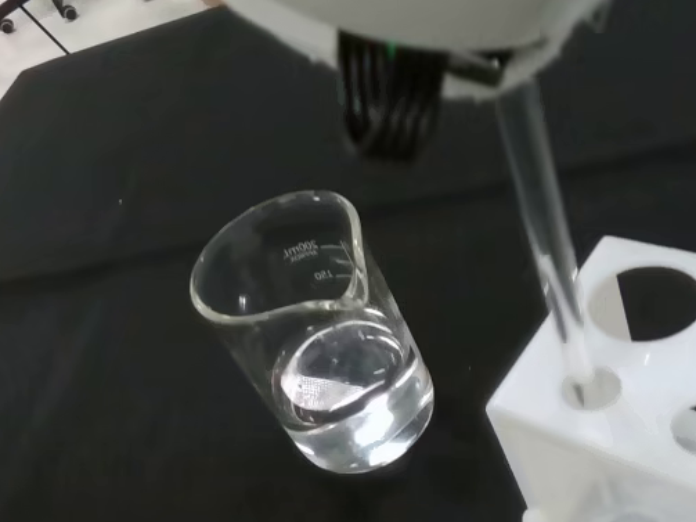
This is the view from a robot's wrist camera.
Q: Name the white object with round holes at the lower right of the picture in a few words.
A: A white rack
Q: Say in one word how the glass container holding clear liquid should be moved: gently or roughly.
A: Gently
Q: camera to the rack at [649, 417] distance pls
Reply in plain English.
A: Depth: 21.7 centimeters.
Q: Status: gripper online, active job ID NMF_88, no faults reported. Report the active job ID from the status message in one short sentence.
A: The active job ID is NMF_88.
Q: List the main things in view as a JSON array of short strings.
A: ["glass beaker", "clear liquid", "white rack with holes", "clear tube", "black cloth", "black wires"]
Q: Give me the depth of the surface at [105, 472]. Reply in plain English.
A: The camera is 39.4 centimeters from the surface at [105, 472].
